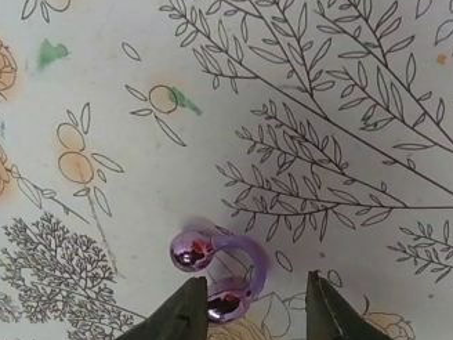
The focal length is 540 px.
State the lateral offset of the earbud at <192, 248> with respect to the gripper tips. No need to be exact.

2 centimetres left

